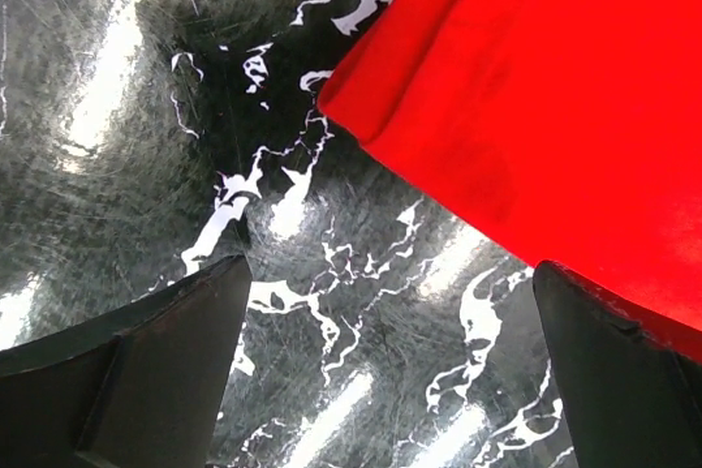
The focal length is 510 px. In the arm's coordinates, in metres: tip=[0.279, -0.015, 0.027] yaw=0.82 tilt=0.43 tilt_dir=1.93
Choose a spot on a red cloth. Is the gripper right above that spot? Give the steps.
Red cloth: pixel (585, 72)
Where the gripper would land: (380, 243)
Gap right in the picture ≈ 0.059 m
Gap up in the picture ≈ 0.055 m
Picture right, in the arm's axes = (cos(yaw), sin(yaw)) = (cos(0.82), sin(0.82)) = (0.682, 0.731)
Picture up, in the arm's axes = (-sin(yaw), cos(yaw)) = (-0.731, 0.682)
Move = gap right × picture right + gap up × picture up = 0.059 × (0.682, 0.731) + 0.055 × (-0.731, 0.682) = (0.000, 0.081) m
Target = tip + move = (0.279, -0.015) + (0.000, 0.081) = (0.279, 0.066) m
Distance to move = √(0.000² + 0.081²) = 0.081 m
Lined up (within 0.02 m)? 0.081 ≥ 0.02, so no
